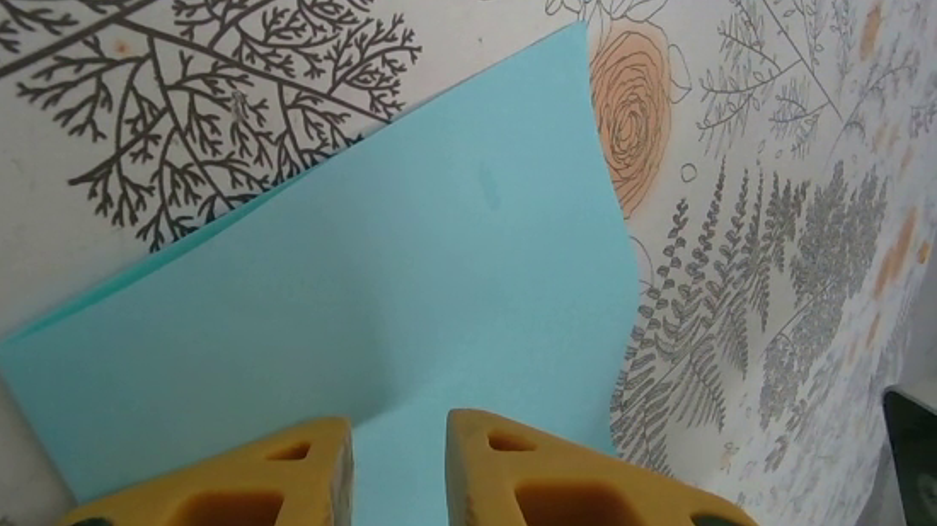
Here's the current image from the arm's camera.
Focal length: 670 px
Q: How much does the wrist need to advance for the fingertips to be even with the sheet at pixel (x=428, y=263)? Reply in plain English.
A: Depth-wise, along the approach, the sheet at pixel (x=428, y=263) lies in front of the fingers by 1.6 centimetres.
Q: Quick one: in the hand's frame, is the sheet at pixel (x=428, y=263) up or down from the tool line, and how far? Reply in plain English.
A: In gripper coordinates, the vertical correction needed to align with the sheet at pixel (x=428, y=263) is 2.0 centimetres up.
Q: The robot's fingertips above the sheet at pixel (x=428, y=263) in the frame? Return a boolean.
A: False.
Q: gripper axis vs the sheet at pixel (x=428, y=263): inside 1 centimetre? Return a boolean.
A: False
